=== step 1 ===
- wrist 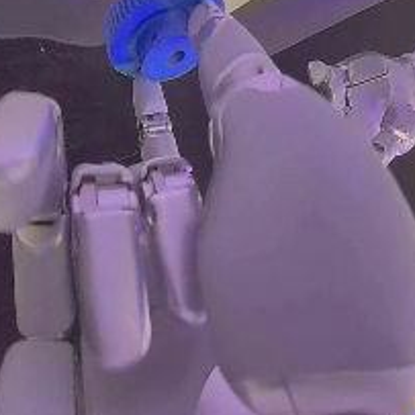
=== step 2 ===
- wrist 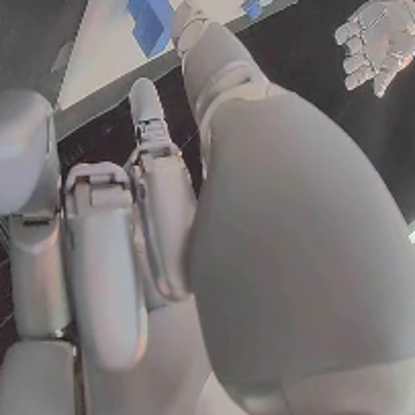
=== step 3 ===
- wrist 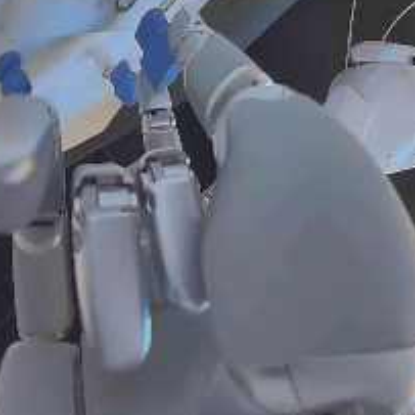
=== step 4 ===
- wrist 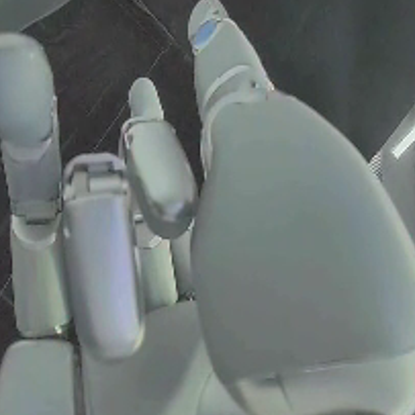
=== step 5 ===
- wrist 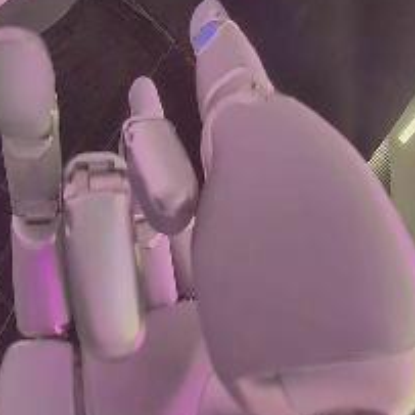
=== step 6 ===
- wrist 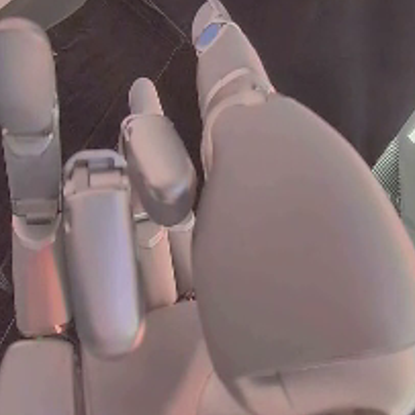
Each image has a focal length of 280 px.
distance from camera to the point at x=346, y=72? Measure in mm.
About 948 millimeters.
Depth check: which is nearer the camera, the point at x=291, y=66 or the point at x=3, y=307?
The point at x=3, y=307 is closer to the camera.
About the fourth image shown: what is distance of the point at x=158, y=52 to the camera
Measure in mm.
827 millimeters or so.
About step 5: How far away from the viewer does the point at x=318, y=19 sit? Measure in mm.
Around 857 millimeters.
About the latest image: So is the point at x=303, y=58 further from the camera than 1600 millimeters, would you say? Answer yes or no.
No.
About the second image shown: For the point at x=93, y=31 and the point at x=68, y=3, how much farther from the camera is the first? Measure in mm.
That's about 23 millimeters.
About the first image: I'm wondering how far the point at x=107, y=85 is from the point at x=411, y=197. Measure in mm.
Close to 1140 millimeters.
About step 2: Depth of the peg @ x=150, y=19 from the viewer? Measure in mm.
About 114 millimeters from the camera.
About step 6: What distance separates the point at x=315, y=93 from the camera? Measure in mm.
The depth is 1017 millimeters.
